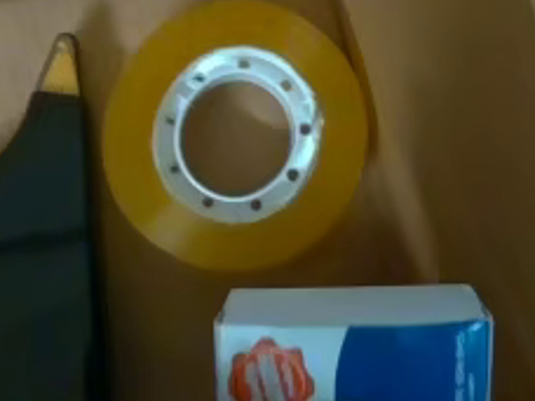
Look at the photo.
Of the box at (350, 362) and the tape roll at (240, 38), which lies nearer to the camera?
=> the box
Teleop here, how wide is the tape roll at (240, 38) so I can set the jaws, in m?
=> 0.053 m
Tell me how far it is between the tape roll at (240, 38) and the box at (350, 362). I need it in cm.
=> 9.8 cm
